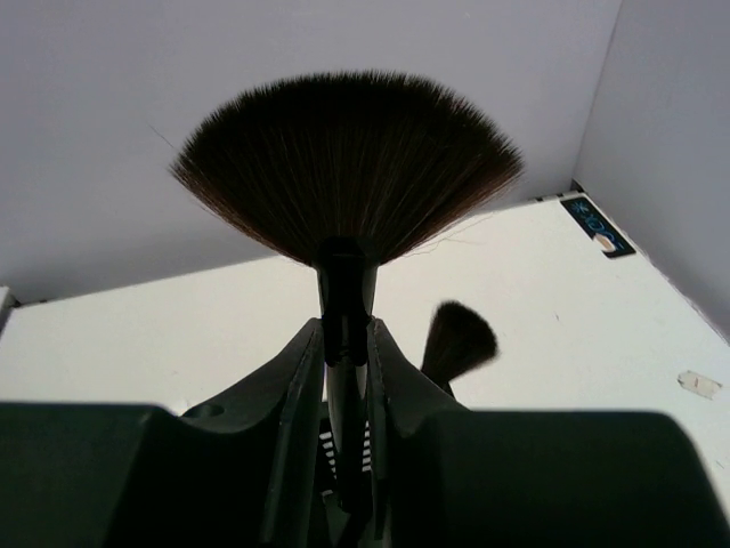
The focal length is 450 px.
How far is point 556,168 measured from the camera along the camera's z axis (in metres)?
0.589

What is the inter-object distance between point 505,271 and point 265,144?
41.8 cm

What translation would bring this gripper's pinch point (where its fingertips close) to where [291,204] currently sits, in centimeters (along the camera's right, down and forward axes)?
(-1.2, -3.5, -4.1)

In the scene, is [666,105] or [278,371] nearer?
[278,371]

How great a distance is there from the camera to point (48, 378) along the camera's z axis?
43.7 cm

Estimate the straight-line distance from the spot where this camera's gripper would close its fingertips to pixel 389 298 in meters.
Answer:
0.321

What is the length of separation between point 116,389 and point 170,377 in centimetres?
5.1

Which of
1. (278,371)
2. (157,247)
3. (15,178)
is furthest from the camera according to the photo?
(157,247)

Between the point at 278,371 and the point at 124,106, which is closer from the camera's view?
the point at 278,371

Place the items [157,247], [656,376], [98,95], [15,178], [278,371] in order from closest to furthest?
[278,371], [656,376], [98,95], [15,178], [157,247]

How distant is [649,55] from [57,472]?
560 millimetres

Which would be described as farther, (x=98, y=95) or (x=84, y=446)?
(x=98, y=95)

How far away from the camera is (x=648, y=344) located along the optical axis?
40.5cm

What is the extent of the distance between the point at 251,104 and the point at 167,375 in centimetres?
39.1

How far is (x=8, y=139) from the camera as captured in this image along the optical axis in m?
0.421

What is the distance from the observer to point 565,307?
44.1cm

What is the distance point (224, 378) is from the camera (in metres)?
0.419

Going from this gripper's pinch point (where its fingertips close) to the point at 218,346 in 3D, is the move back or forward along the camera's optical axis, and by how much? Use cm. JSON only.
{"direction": "forward", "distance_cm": 29.7}

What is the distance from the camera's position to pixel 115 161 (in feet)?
1.498

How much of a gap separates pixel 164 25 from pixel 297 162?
37.7 cm

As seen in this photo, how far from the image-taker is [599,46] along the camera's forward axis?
1.590ft

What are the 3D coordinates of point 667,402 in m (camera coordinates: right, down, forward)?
(0.250, 0.101, 0.366)

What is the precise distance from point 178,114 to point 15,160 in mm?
166

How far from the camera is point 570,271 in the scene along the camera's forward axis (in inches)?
18.65

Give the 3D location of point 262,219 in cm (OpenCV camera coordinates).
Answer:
(-2.5, -1.5, 11.0)

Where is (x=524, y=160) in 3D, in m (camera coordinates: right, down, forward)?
(0.203, -0.154, 0.568)

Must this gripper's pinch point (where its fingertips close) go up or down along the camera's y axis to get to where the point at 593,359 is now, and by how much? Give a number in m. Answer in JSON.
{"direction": "down", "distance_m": 0.054}
